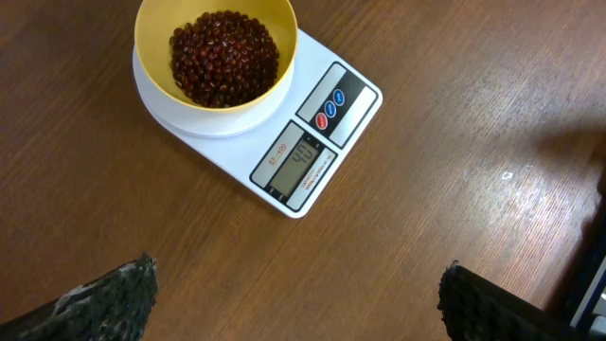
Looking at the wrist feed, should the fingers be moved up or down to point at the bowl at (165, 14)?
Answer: Judging by the wrist camera, the tool tip reaches alignment with the bowl by moving up.
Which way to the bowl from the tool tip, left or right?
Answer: The bowl is positioned to the gripper's left.
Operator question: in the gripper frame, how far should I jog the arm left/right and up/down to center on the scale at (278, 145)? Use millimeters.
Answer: To line the gripper up with the scale at (278, 145) in its own frame, it should move 22 mm left and 31 mm down.
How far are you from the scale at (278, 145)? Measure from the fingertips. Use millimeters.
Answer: The gap between the jaw tips and the scale is about 197 mm.
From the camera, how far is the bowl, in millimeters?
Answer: From the viewpoint of this photo, the bowl is 243 mm away.
